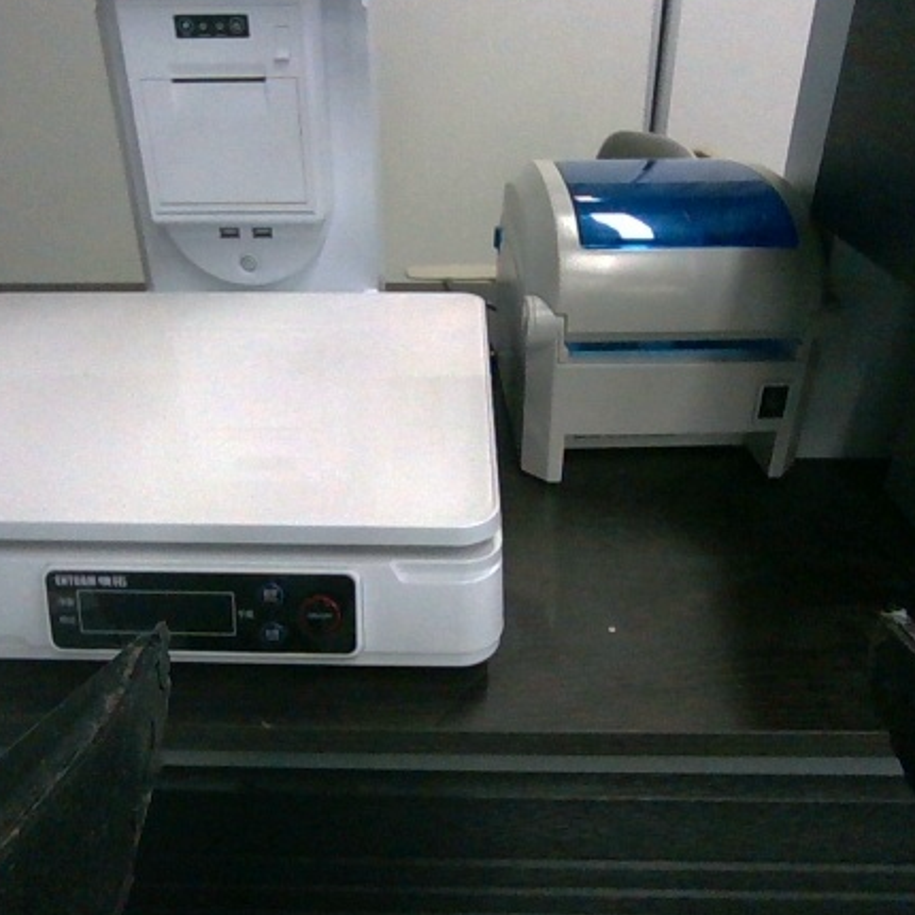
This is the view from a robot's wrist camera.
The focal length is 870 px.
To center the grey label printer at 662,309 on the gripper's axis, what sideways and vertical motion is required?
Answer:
right: 11.5 cm, then down: 9.8 cm
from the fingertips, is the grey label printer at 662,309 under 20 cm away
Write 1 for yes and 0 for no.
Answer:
0
